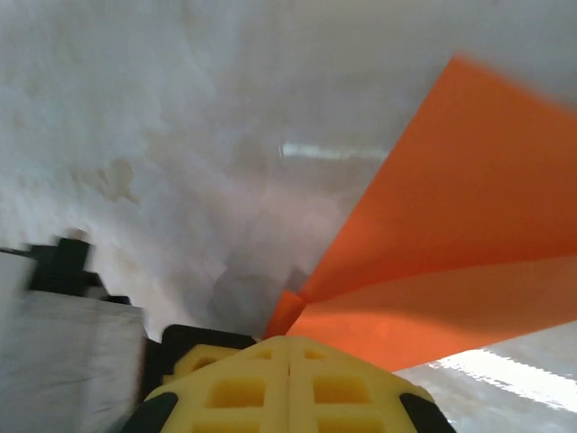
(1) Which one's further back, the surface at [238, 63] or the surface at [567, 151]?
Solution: surface at [238, 63]
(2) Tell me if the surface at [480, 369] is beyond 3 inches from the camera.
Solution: yes
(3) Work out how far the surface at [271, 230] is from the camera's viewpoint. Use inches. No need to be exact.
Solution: 6
